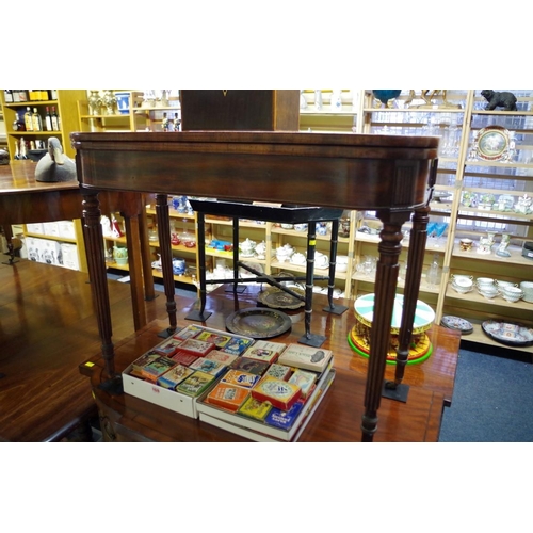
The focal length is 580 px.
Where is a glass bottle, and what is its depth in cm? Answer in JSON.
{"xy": [433, 272], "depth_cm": 352.3}
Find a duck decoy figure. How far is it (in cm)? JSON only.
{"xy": [55, 164], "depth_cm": 230.2}
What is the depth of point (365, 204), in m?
1.437
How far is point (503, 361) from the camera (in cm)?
324.7
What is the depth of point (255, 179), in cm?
151.3
